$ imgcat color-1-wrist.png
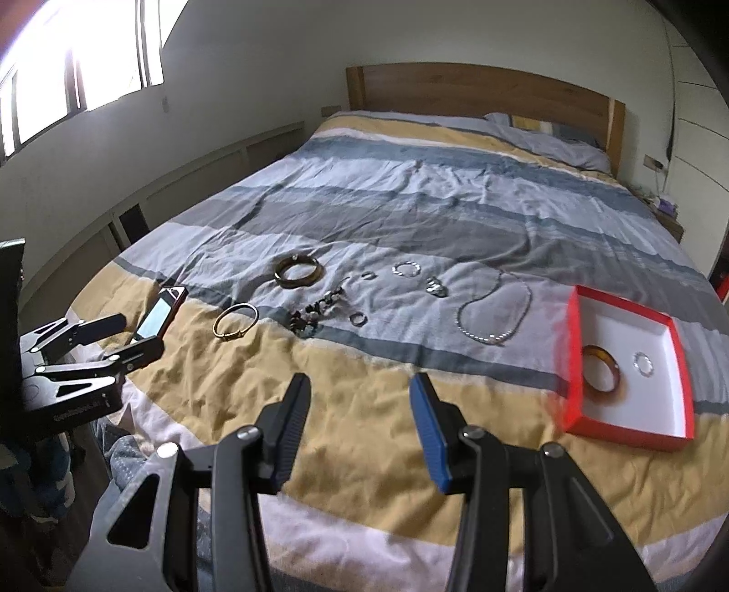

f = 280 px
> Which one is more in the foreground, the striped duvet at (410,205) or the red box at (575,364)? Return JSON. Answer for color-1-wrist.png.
{"estimate": "red box"}
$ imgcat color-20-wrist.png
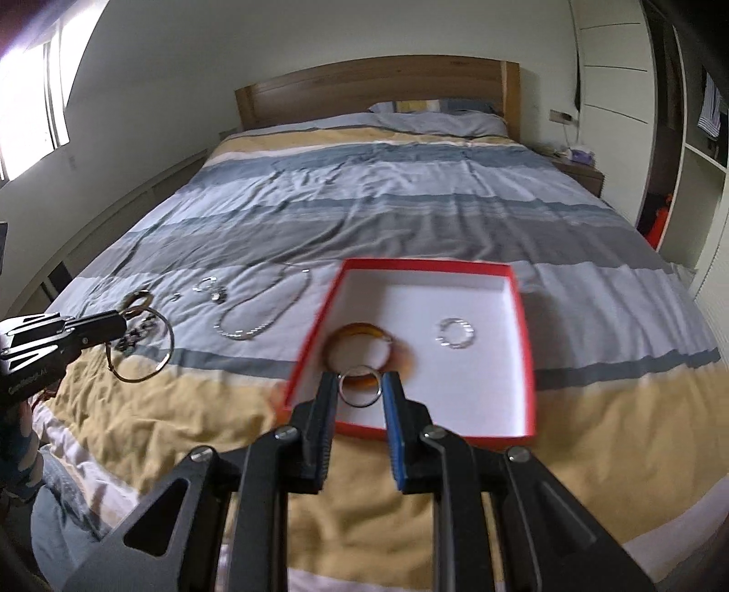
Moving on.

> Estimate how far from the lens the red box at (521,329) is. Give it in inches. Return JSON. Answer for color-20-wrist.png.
{"estimate_in": 9.3}
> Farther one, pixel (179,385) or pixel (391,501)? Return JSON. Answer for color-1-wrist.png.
{"estimate": "pixel (179,385)"}
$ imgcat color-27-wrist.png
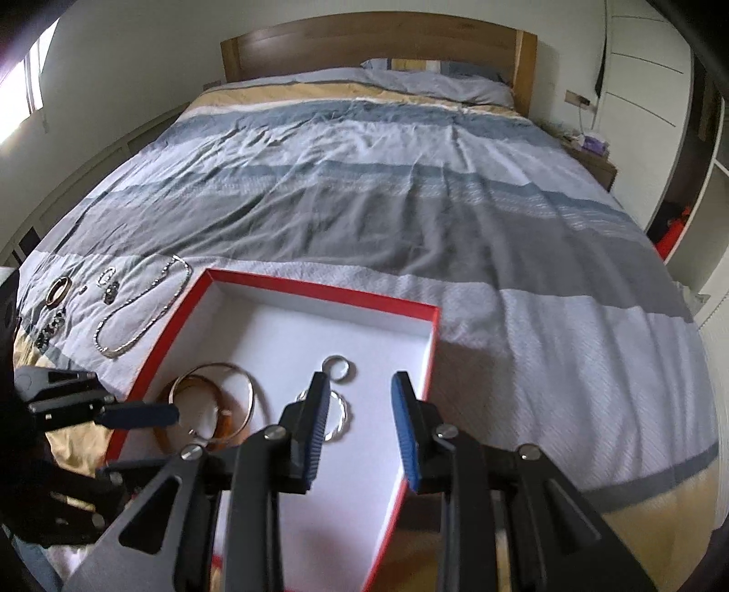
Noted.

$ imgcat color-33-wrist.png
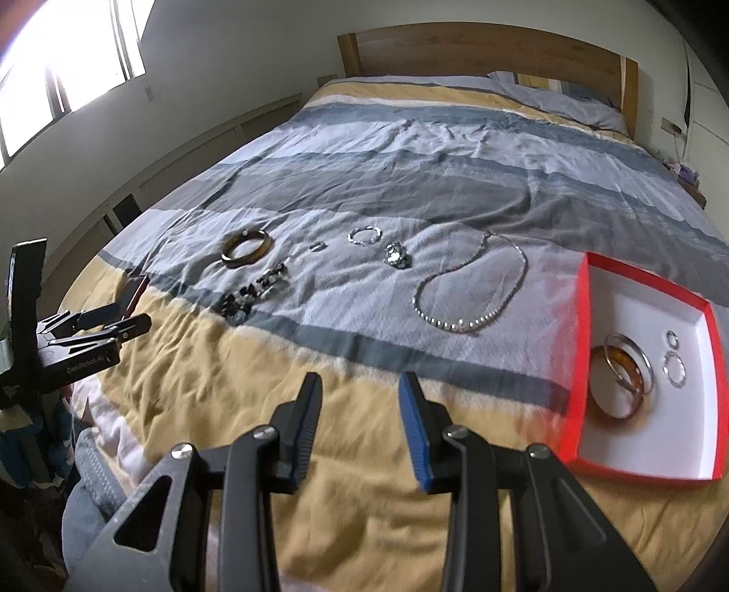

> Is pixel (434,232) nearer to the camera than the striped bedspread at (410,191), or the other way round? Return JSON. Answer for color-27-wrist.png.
{"estimate": "pixel (434,232)"}
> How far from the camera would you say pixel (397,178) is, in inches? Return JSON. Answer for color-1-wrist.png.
{"estimate_in": 28.3}
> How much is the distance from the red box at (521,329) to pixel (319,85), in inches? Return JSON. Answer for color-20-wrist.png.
{"estimate_in": 72.5}
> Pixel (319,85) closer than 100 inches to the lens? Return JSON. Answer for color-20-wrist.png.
{"estimate": true}
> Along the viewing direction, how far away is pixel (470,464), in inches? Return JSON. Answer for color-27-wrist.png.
{"estimate_in": 2.4}
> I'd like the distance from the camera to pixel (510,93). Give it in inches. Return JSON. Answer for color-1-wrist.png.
{"estimate_in": 43.9}
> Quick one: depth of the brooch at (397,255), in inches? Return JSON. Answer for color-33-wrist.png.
{"estimate_in": 11.7}
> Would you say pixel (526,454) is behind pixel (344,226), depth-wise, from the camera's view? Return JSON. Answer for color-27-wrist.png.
{"estimate": false}
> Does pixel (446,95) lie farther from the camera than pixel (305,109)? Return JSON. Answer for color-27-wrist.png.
{"estimate": true}
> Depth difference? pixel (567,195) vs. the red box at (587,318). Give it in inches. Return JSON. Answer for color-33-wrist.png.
{"estimate_in": 6.7}
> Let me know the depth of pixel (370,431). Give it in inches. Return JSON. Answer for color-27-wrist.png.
{"estimate_in": 6.8}
